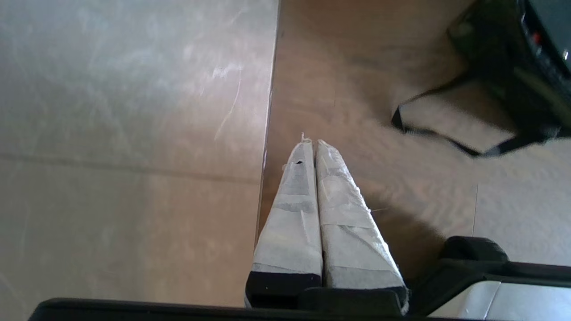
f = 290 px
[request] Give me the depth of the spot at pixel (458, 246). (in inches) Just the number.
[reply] 20.3
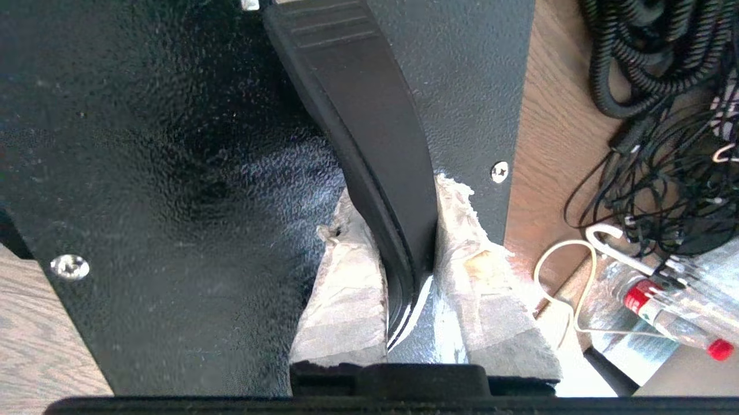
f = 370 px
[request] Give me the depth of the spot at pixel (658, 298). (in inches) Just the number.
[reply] 22.8
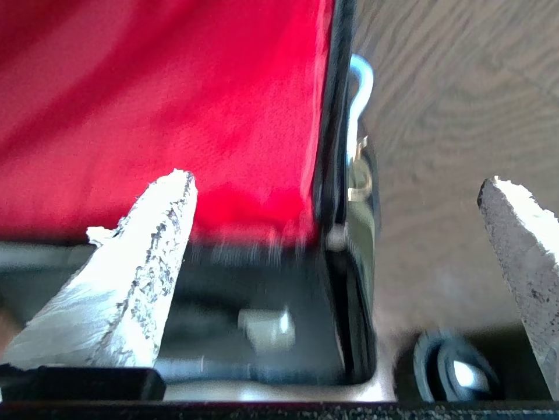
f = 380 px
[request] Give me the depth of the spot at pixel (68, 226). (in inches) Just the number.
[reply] 8.0
